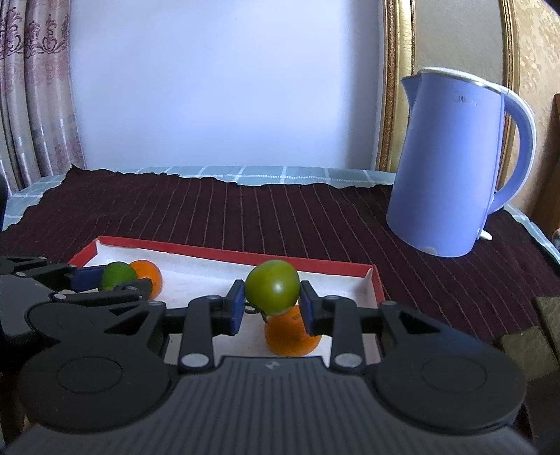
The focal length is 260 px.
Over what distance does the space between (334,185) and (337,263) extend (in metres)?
0.273

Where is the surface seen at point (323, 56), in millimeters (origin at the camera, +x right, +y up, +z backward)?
(140, 461, -606)

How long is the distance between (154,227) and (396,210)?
347 mm

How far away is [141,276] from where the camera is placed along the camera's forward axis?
0.220m

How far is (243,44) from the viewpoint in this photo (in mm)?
630

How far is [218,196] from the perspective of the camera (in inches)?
17.01

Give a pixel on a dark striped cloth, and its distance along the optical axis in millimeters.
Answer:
(245, 217), 377 millimeters

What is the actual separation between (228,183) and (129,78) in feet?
2.232

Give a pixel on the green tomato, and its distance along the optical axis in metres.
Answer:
[272, 287], 0.127 metres

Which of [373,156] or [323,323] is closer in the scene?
[323,323]

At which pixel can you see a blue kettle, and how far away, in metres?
(452, 165), 0.250 metres

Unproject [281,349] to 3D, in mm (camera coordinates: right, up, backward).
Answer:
(6, -93, -177)

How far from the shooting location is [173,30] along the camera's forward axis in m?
0.628

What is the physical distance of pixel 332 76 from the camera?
0.631m

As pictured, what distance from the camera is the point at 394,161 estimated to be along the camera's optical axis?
605 mm

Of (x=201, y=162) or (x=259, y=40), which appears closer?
(x=259, y=40)

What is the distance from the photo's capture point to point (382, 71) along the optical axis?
53.1cm

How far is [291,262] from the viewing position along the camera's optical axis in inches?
9.57

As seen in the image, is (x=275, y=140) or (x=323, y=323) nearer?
(x=323, y=323)

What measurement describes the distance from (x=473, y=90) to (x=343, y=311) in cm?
29.1
